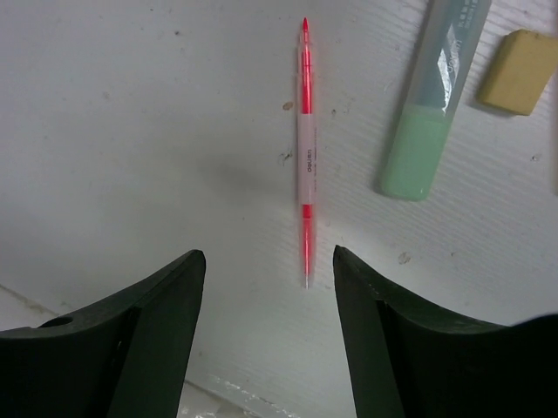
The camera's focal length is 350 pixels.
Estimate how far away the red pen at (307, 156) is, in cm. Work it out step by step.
True size ≈ 14.6 cm
Edge pixels: (304, 20), (310, 285)
Apparent size = sqrt((310 - 304)^2 + (285 - 20)^2) = 265 px
Depth = focal length * true size / apparent size = 350 * 14.6 / 265 = 19.3 cm
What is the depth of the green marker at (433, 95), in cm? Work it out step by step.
True size ≈ 2.3 cm
Edge pixels: (409, 88), (457, 103)
Apparent size = sqrt((457 - 409)^2 + (103 - 88)^2) = 50 px
Depth = focal length * true size / apparent size = 350 * 2.3 / 50 = 16.1 cm
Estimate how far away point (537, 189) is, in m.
0.176
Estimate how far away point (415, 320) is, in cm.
7.2
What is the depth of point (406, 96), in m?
0.173
